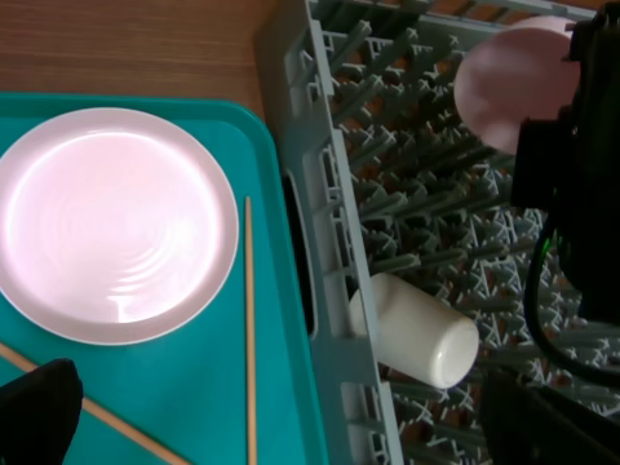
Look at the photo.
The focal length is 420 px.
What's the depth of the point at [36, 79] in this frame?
Approx. 329 mm

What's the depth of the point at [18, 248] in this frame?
Approx. 290 mm

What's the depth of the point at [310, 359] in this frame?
Approx. 365 mm

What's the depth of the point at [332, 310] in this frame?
Approx. 339 mm

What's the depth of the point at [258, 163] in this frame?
Approx. 396 mm

